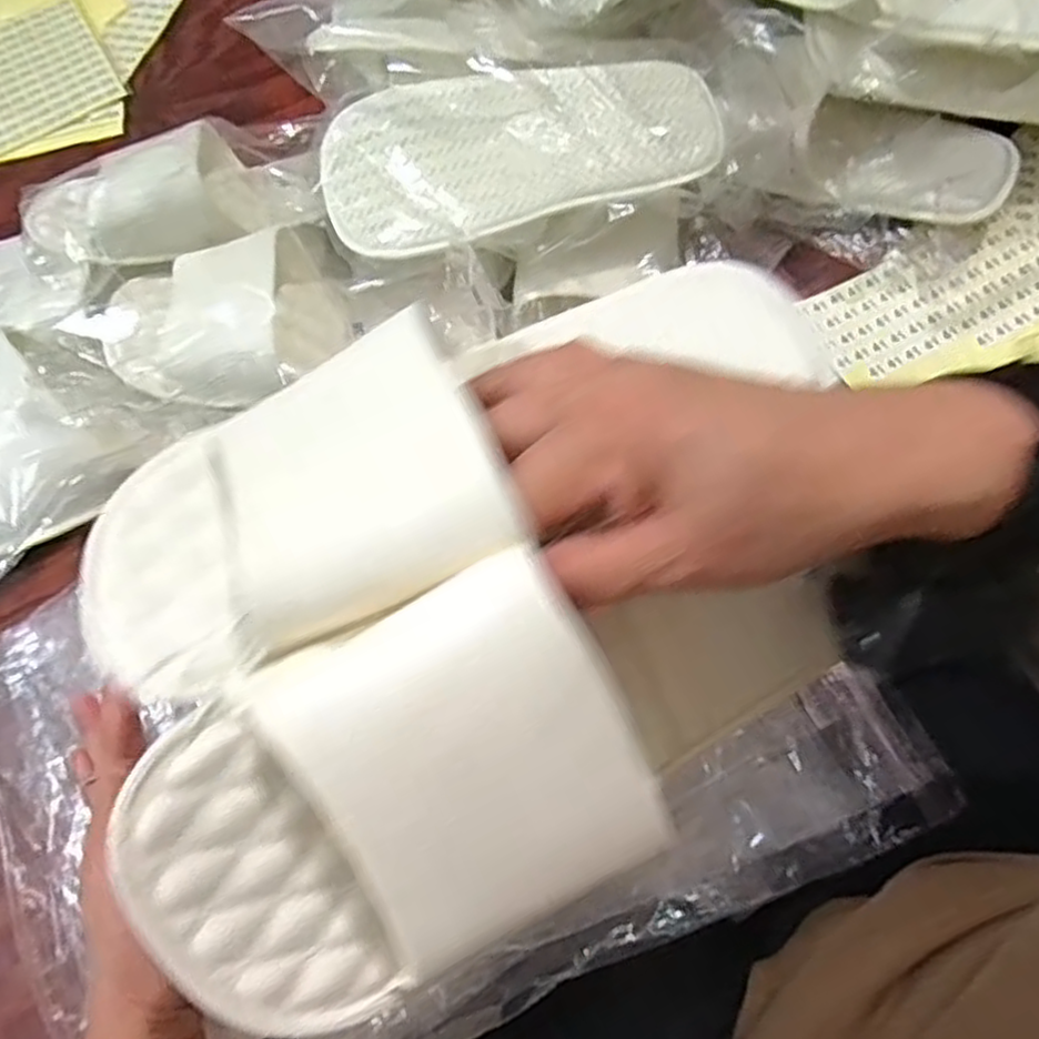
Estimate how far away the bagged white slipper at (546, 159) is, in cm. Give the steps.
Edges: (322, 192), (714, 98)
Actual span across the line of sight ≈ 23.0 cm
Apparent span = √((714 - 322)² + (192 - 98)²) = 403 px
Focal length ≈ 780 px
Distance from the camera = focal length · actual span / apparent span = 780 · 23.0 / 403 = 44.5 cm
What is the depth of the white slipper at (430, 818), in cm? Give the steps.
Edges: (149, 957), (816, 580)
Actual span across the line of sight ≈ 24.1 cm
Apparent span = √((816 - 149)² + (957 - 580)²) = 766 px
Distance from the camera = focal length · actual span / apparent span = 780 · 24.1 / 766 = 24.5 cm
